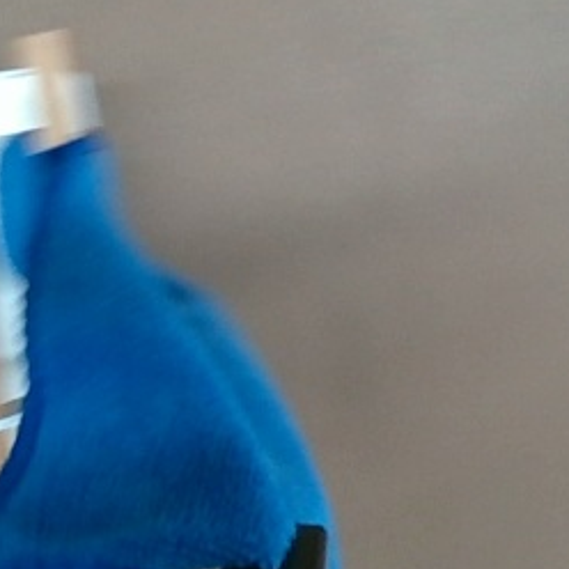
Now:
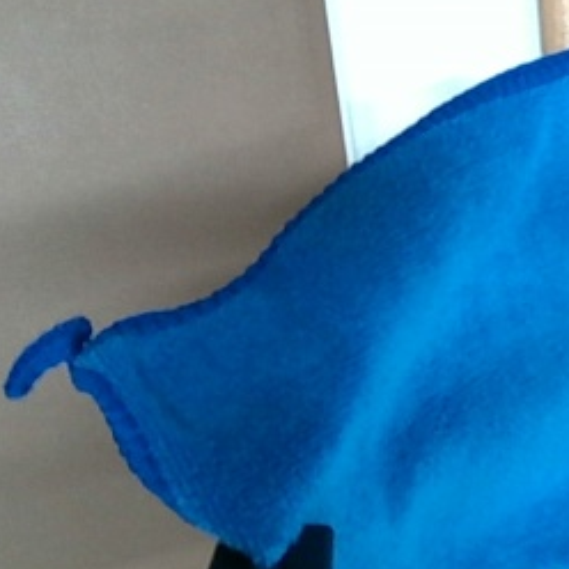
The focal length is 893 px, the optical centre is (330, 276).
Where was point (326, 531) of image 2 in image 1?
on the gripper
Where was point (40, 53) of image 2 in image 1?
out of view
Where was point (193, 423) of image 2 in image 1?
moved
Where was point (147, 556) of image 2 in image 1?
out of view
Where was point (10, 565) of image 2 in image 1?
out of view
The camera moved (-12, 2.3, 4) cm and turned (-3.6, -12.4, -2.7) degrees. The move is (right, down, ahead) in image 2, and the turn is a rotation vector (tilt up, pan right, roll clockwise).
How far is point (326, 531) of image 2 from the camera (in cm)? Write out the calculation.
Match in image 1: it moves with the camera, so can't triangulate
Depth ≈ 15.9 cm
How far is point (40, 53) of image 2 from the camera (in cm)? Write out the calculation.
Match in image 1: out of view, so can't triangulate
Depth ≈ 33.8 cm
